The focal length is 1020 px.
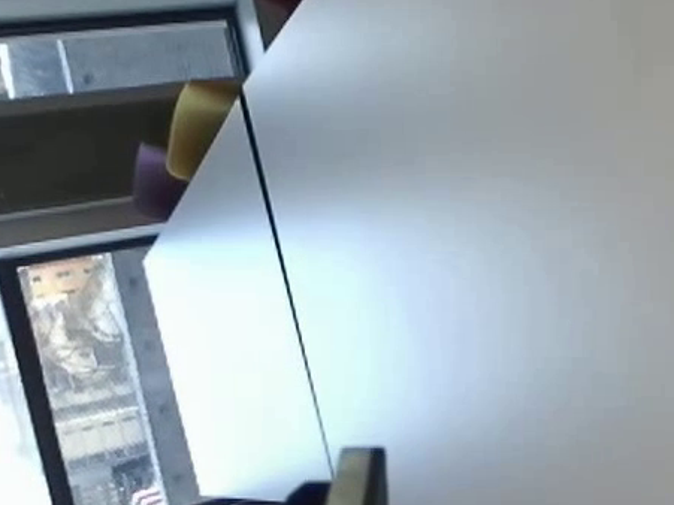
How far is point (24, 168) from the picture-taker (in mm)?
3353

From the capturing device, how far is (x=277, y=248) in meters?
1.833

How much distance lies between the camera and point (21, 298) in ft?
11.986

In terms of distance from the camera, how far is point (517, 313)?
1026 millimetres

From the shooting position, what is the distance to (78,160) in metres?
3.407

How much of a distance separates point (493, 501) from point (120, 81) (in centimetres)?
306.6

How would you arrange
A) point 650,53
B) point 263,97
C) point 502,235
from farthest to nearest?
point 263,97, point 502,235, point 650,53

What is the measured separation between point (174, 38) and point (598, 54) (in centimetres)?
334.7

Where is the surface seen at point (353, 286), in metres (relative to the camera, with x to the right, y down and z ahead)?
(0.027, 0.050, 1.492)

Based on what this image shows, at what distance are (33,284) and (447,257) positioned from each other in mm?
2773

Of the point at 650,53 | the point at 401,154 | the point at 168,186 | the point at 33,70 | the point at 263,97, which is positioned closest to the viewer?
the point at 650,53

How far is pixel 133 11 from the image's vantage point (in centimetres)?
392.0

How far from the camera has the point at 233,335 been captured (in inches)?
89.52

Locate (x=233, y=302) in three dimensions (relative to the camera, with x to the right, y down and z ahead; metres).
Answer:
(-0.212, 0.110, 2.215)

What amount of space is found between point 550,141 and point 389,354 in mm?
548

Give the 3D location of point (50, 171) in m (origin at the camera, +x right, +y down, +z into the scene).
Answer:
(-0.881, -0.244, 3.377)

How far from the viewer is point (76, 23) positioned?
388.2cm

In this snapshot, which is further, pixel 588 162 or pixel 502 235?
pixel 502 235

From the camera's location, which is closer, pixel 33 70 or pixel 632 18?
pixel 632 18

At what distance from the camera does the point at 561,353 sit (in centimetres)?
96.0

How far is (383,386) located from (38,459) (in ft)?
7.944

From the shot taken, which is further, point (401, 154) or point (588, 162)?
point (401, 154)

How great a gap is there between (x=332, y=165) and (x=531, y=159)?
56.2 cm
